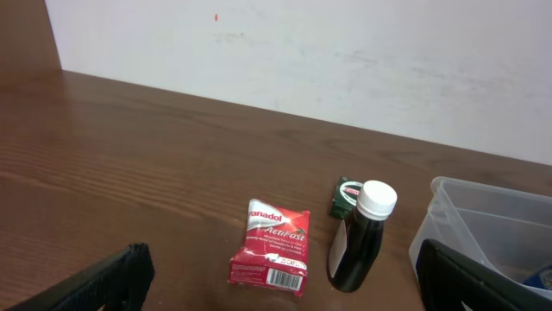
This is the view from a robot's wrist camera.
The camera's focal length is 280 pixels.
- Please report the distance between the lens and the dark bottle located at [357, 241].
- about 9.5 in
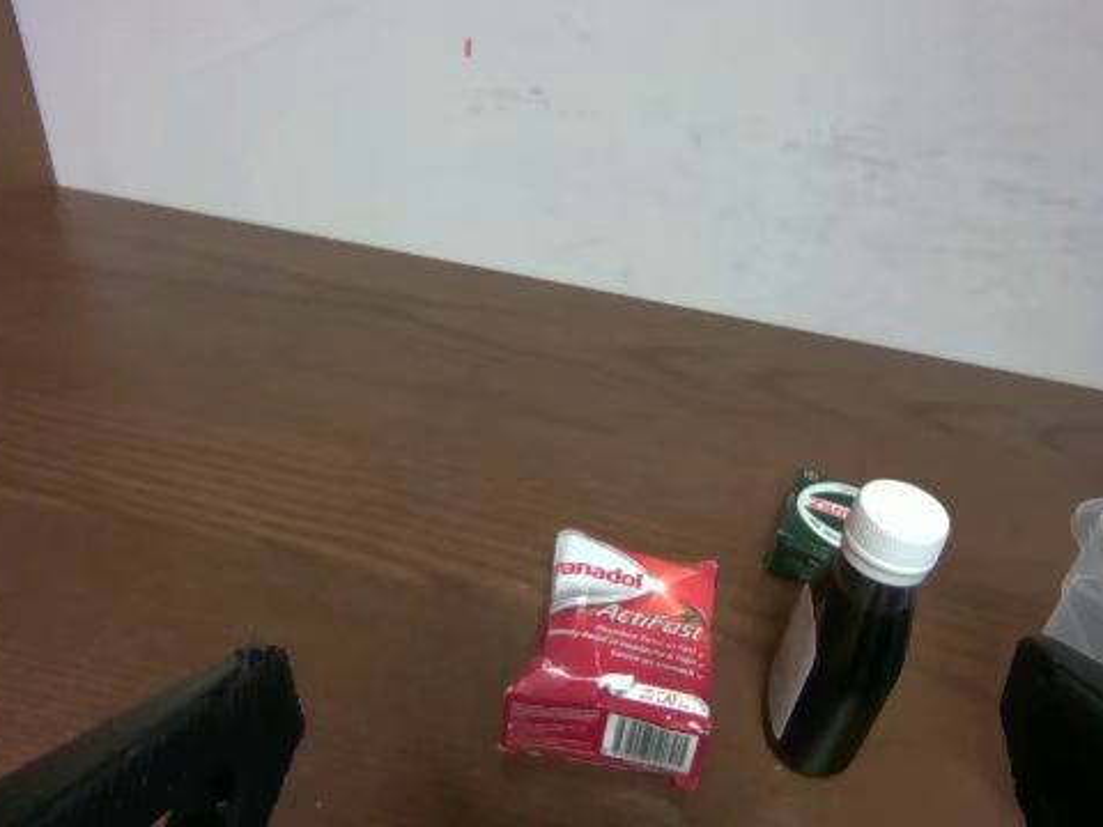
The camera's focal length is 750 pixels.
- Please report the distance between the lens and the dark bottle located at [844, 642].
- about 9.5 in
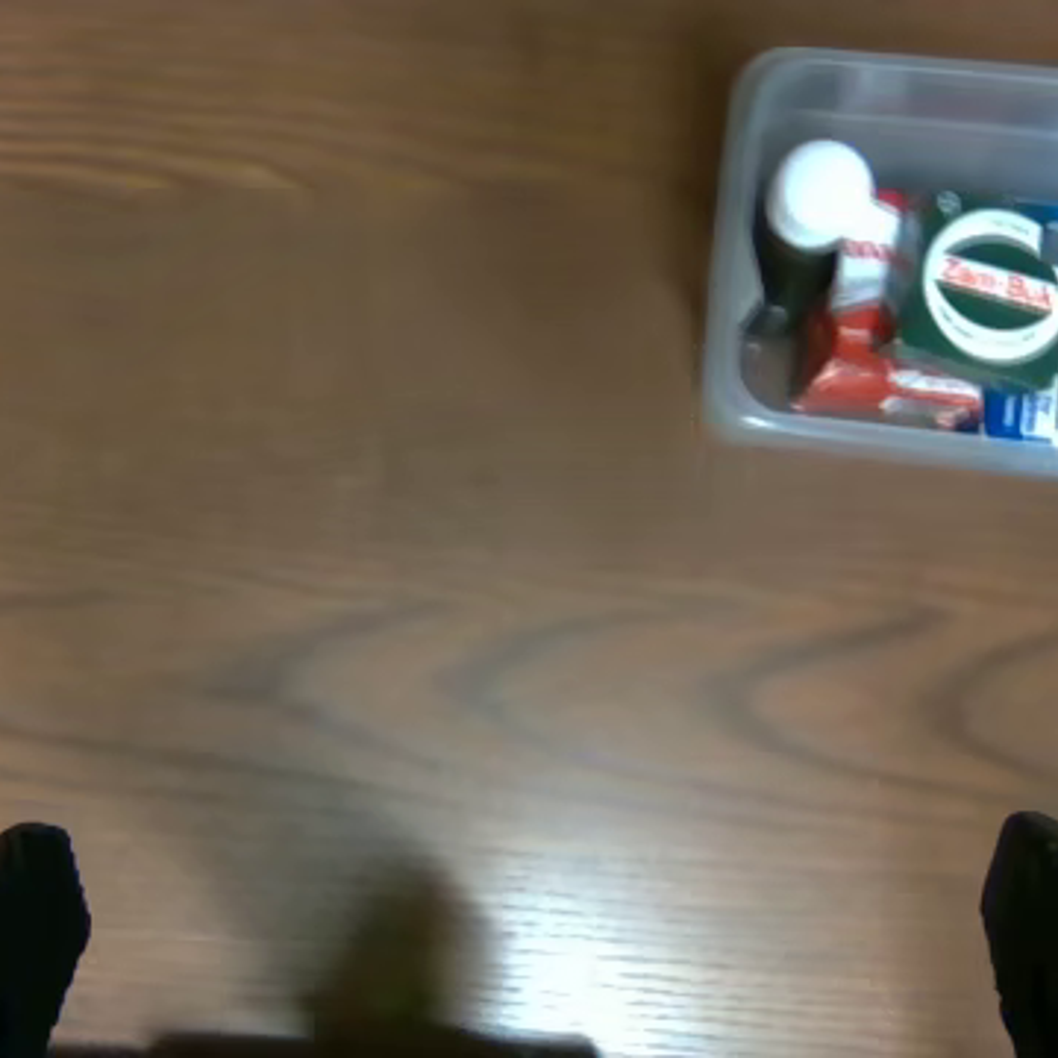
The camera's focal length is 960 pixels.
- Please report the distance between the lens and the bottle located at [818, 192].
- about 12.0 in
